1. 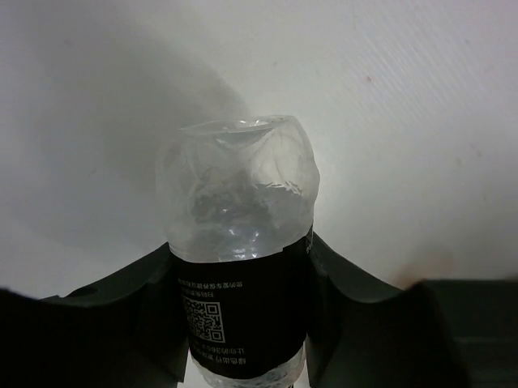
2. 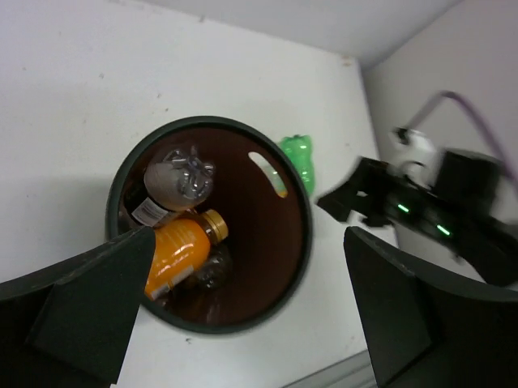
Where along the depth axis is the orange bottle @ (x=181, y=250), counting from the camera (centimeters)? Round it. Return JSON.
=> {"value_cm": 34}
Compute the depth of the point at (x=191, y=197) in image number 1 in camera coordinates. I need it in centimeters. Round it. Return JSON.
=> {"value_cm": 10}
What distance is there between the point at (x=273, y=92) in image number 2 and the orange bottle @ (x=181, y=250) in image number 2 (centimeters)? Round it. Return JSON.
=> {"value_cm": 44}
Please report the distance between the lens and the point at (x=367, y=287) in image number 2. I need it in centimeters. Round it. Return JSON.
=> {"value_cm": 12}
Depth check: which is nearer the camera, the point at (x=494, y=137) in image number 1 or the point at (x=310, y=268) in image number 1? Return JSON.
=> {"value": "point at (x=310, y=268) in image number 1"}
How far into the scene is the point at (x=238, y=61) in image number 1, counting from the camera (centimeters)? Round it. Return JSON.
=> {"value_cm": 17}
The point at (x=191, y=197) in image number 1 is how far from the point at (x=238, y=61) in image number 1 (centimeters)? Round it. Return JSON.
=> {"value_cm": 10}
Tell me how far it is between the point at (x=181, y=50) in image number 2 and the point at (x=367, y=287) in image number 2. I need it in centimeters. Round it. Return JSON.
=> {"value_cm": 58}
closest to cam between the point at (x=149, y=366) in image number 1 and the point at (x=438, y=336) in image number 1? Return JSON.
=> {"value": "point at (x=438, y=336) in image number 1"}
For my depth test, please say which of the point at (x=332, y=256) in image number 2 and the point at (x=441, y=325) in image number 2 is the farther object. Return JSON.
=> {"value": "point at (x=332, y=256) in image number 2"}
